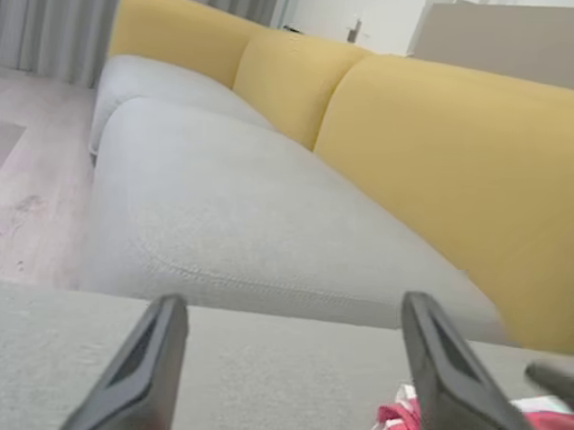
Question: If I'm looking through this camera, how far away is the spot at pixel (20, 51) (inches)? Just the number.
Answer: 129.3

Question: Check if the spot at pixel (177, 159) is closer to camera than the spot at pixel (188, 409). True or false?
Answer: False

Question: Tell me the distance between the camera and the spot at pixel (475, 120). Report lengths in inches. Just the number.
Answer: 41.1

